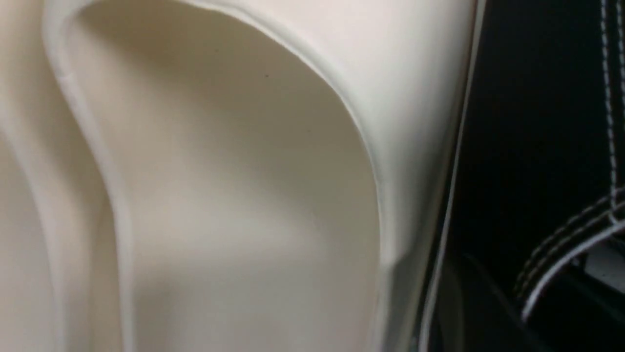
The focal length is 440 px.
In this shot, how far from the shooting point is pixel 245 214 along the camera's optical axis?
0.157 meters

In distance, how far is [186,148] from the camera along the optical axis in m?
0.158

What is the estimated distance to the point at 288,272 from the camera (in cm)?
15.5

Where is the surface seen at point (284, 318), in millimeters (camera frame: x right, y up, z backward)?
(-10, -49, -156)

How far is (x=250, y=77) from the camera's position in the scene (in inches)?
5.82

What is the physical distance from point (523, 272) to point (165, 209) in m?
0.117

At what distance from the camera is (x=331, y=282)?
0.153 metres

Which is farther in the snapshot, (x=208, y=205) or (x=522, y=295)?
(x=208, y=205)

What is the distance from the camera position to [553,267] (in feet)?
0.314

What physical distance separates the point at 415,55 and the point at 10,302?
0.180m

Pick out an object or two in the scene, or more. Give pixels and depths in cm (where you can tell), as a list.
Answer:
- sneaker (527, 122)
- cream slide (219, 195): 15.8 cm

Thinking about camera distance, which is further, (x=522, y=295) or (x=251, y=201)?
(x=251, y=201)

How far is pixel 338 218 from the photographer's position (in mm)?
152

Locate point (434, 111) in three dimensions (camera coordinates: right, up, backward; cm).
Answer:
(3.8, 2.2, -14.0)

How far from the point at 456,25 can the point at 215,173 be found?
9.4 cm

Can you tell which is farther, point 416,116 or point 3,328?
point 3,328

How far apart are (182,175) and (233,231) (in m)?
0.027

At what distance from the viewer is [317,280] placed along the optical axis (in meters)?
0.154
